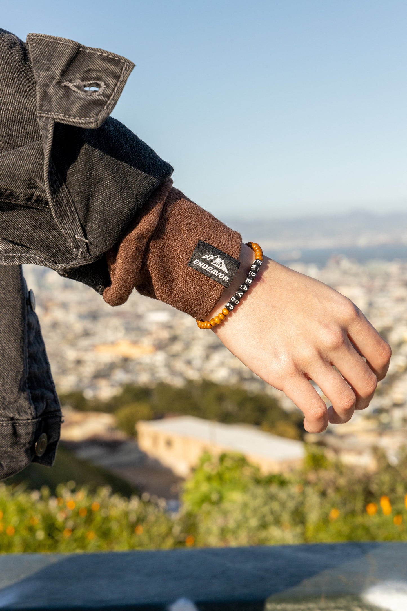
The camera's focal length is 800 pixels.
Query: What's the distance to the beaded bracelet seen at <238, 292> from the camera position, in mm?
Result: 582 millimetres, roughly.
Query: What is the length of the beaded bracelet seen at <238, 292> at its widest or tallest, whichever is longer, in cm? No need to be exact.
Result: 7 centimetres or so.
